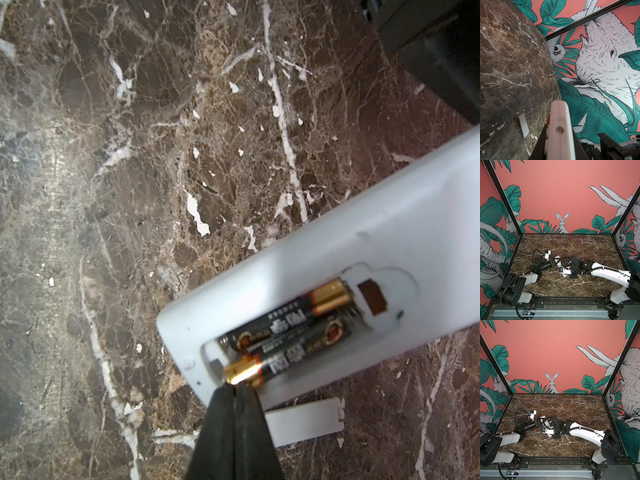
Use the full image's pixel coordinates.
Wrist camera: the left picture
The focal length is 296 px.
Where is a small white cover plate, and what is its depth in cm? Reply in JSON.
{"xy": [307, 419], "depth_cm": 22.4}
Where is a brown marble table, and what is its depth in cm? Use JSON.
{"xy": [111, 167], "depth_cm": 20.5}
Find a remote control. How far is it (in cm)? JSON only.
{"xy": [451, 217], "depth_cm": 7.6}
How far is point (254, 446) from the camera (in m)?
0.07
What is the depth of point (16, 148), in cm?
19.4
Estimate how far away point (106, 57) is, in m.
0.20
